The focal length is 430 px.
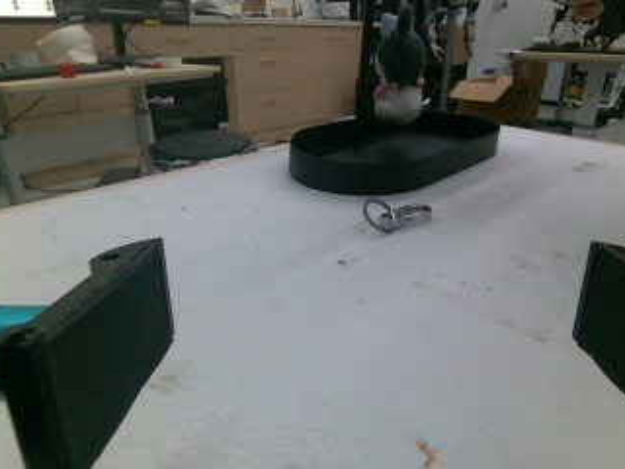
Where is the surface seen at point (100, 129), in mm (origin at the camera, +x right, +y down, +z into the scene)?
(-906, -448, 1849)

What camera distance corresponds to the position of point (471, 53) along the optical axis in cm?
328.0

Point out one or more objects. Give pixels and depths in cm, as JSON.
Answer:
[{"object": "plush toy", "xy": [399, 61], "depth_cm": 46.3}]

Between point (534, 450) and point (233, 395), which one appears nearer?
point (534, 450)

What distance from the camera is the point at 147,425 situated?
0.536 feet

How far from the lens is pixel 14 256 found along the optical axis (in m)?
0.28

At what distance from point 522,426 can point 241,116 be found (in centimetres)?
282.4

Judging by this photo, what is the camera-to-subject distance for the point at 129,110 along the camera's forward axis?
6.844ft

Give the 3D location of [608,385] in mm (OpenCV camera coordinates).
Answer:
(126, 65, 174)

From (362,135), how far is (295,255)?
0.996 ft

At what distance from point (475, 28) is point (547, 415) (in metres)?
3.69

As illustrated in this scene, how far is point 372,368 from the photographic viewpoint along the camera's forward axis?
0.19 meters

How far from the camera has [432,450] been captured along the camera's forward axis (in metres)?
0.15

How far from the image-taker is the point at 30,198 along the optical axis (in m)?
2.22

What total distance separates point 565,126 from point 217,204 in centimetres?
285.3

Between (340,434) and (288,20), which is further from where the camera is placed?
(288,20)

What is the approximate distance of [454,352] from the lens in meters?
0.20

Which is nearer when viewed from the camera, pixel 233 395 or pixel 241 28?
pixel 233 395
